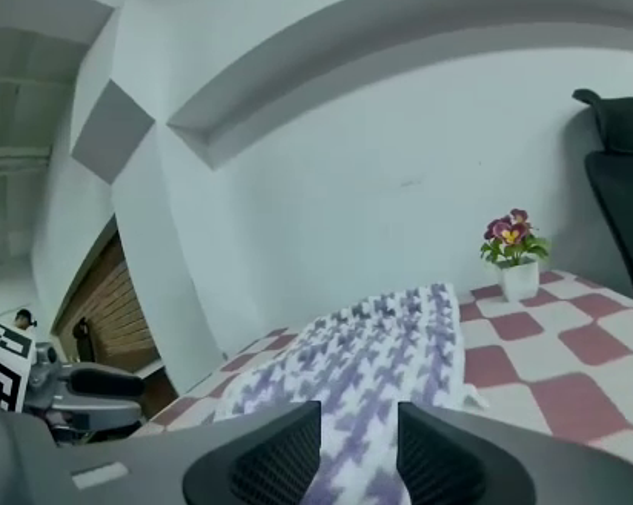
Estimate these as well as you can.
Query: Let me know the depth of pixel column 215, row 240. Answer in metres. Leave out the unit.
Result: 0.718
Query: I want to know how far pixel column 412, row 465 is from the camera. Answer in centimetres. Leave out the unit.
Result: 7.1
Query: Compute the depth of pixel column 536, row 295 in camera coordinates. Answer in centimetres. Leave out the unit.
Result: 29.7
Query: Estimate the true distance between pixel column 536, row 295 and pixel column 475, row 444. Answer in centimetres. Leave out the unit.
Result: 41.7
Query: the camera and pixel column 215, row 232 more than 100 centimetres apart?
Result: No.
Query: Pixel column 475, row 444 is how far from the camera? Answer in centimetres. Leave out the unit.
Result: 4.8
